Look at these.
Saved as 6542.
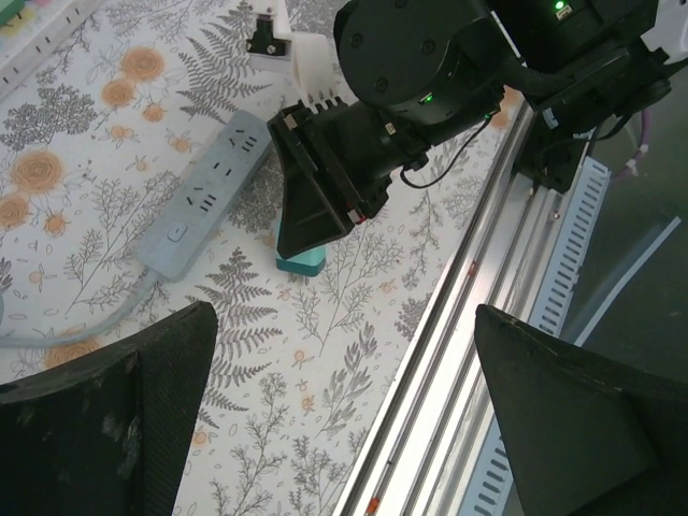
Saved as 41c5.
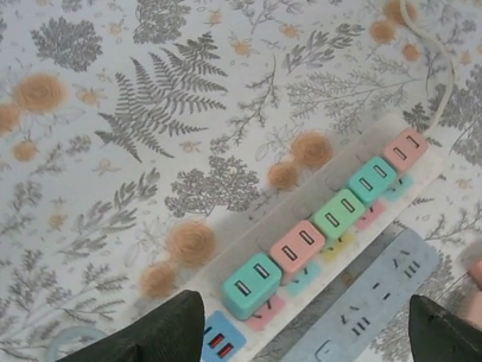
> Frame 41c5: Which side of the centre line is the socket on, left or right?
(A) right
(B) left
(A)
